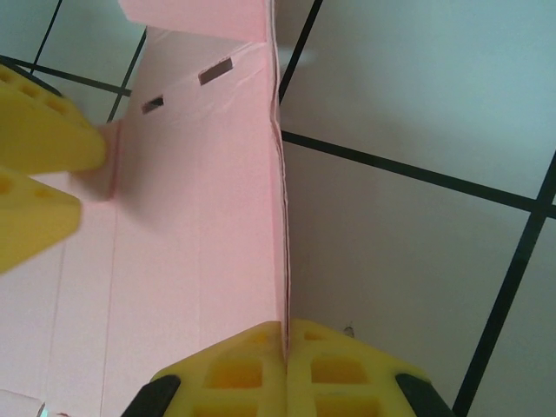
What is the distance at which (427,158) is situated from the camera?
0.12 metres

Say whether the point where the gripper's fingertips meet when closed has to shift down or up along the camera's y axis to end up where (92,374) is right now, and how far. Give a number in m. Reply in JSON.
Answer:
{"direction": "down", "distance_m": 0.040}

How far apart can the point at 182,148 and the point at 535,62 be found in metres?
0.13

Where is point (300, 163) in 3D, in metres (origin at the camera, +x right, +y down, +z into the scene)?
(0.009, -0.019, 0.135)

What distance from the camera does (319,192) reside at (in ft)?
0.43

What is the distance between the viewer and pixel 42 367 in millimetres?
174

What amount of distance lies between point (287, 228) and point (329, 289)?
0.090ft

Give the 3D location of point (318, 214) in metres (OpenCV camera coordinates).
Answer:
(0.015, 0.001, 0.129)

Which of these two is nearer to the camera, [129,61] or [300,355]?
[300,355]

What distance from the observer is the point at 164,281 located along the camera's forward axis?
14.4cm

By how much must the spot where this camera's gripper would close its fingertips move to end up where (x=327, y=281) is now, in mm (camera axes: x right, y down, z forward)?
(16, -10, 30)

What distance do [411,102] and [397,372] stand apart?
0.09 metres

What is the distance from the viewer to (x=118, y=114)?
0.19 meters

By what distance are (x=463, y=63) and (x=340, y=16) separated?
0.176 ft

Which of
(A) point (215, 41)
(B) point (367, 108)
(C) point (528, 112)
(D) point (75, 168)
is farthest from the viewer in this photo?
(D) point (75, 168)

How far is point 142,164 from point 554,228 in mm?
159

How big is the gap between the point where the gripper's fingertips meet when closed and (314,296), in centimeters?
3.3

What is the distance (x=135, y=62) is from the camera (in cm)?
19.0

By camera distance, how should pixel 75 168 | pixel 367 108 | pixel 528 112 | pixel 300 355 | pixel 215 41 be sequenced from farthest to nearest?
pixel 75 168 > pixel 215 41 > pixel 367 108 > pixel 528 112 > pixel 300 355

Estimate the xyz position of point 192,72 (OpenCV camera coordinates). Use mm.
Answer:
(-39, -63, 155)

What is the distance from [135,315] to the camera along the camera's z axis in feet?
0.49

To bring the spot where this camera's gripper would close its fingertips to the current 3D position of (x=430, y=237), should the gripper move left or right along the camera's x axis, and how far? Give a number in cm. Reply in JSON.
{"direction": "right", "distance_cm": 4.7}

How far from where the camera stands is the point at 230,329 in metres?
0.12

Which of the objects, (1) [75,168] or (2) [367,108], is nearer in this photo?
(2) [367,108]

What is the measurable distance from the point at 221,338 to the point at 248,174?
6.2 centimetres

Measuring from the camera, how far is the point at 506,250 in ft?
0.33
